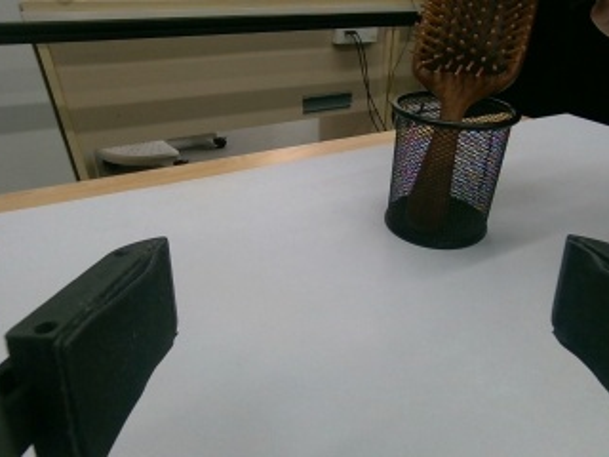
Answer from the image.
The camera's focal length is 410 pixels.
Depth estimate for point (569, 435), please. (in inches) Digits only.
7.1
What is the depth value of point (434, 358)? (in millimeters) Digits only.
221
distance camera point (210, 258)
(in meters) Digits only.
0.306
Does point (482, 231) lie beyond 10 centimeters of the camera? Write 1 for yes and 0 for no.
1
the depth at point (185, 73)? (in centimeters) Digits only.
134.8
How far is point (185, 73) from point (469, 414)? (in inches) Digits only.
54.2
